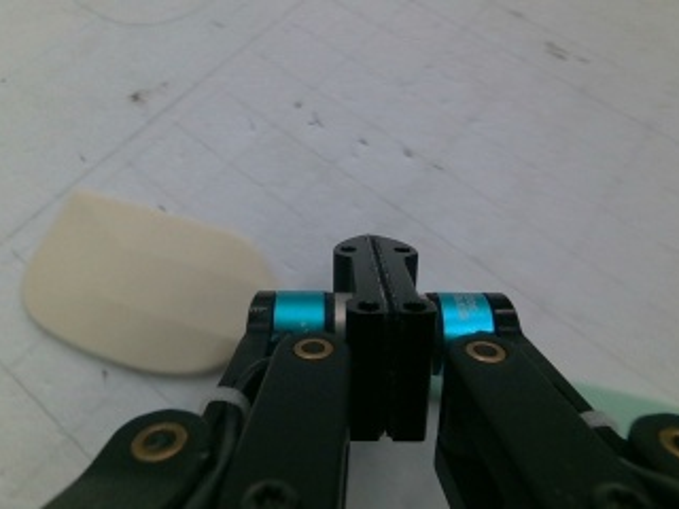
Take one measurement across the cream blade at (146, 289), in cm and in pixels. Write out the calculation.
True span: about 4.3 cm
Edge pixels: (125, 366), (168, 215)
Span in pixels = sqrt((168 - 125)^2 + (366 - 215)^2) = 157 px
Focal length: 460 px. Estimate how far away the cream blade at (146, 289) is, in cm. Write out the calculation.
Depth = focal length * true span / span in pixels = 460 * 4.3 / 157 = 12.6 cm
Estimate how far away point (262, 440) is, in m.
0.048
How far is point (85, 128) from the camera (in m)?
0.144
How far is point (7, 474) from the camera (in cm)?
10.3
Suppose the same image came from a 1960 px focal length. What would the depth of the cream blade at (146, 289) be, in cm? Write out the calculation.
Depth = focal length * true span / span in pixels = 1960 * 4.3 / 157 = 53.7 cm
